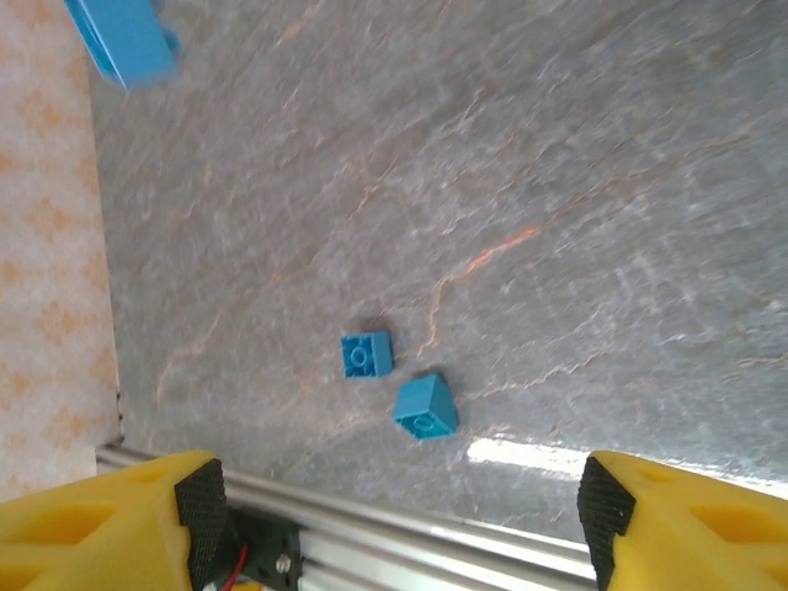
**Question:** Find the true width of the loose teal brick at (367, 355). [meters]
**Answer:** ~0.037 m

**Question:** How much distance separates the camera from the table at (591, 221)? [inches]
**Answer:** ~10.7 in

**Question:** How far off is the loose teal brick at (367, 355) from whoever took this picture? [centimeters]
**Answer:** ~34.7 cm

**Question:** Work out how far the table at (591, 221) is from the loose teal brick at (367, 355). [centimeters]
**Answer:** ~17.5 cm

